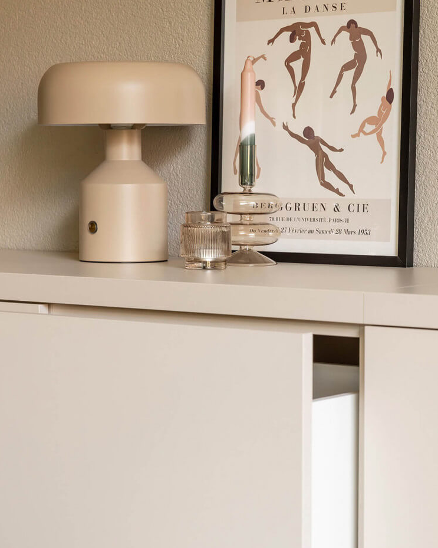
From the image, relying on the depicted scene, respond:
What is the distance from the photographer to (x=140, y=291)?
0.93m

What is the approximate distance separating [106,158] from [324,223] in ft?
1.00

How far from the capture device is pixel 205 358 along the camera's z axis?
2.69 ft

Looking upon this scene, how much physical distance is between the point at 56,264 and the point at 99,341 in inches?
11.0

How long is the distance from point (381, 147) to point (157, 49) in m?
0.39

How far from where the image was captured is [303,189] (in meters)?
1.18

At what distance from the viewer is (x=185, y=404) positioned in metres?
0.83

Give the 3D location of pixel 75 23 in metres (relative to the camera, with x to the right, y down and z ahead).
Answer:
(-0.22, -0.39, 1.37)

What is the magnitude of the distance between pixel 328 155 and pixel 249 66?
0.56 feet

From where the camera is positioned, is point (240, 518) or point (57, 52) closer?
point (240, 518)

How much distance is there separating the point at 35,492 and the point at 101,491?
3.4 inches

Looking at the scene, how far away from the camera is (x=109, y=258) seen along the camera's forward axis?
1.11m

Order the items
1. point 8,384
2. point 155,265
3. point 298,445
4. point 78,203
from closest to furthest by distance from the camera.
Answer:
point 298,445
point 8,384
point 155,265
point 78,203

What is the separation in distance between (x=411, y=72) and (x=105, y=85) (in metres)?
0.38

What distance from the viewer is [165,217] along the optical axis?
116 centimetres

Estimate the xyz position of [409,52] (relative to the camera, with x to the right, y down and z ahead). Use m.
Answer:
(0.24, -0.28, 1.10)

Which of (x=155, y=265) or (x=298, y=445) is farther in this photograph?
(x=155, y=265)

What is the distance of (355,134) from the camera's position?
114cm

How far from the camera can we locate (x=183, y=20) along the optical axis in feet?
4.20

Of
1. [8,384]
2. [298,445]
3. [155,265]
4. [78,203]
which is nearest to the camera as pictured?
[298,445]

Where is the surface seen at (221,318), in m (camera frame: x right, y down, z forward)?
(0.00, 0.05, 0.90)

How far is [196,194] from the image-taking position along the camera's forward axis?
1287 mm
